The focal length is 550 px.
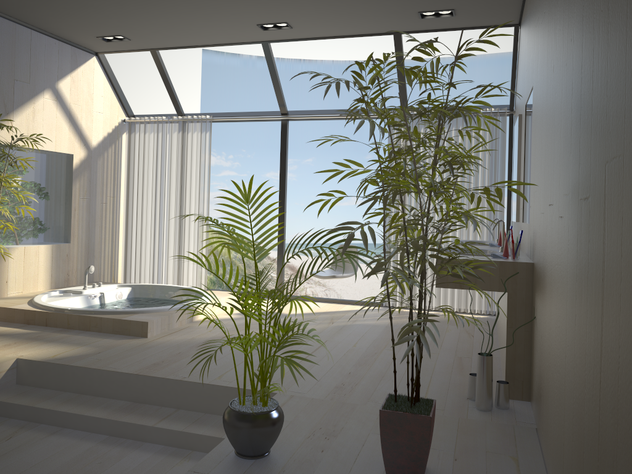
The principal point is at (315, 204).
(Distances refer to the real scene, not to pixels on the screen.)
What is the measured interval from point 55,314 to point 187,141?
265 centimetres

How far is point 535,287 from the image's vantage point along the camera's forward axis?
9.57ft

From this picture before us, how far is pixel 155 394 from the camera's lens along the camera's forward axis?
10.8 ft

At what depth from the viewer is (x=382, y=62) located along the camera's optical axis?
6.52ft

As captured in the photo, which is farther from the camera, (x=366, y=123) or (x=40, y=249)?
(x=366, y=123)

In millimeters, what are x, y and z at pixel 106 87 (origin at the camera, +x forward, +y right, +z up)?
(6443, -2471, 1371)

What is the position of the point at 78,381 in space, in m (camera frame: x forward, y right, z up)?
(3.45, -1.50, -1.12)

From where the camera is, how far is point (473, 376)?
9.96 feet

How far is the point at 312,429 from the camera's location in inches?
101

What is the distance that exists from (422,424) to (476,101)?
1256mm

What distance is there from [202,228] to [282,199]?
1.04 metres

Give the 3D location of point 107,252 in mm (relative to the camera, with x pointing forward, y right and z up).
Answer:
(6527, -2496, -580)

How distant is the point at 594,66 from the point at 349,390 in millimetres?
2277

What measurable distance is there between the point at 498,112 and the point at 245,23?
263 cm

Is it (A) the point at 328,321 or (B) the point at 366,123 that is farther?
(B) the point at 366,123

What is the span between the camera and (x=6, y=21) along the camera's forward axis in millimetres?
5084

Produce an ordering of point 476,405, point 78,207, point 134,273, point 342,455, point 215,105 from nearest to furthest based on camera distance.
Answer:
point 342,455 → point 476,405 → point 78,207 → point 134,273 → point 215,105

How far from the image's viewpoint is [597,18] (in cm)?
145

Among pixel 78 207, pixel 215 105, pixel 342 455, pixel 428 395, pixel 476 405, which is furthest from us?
pixel 215 105

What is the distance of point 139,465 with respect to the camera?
2.72m

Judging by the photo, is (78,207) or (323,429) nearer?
(323,429)

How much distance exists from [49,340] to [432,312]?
3569 mm

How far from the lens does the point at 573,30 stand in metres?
1.85
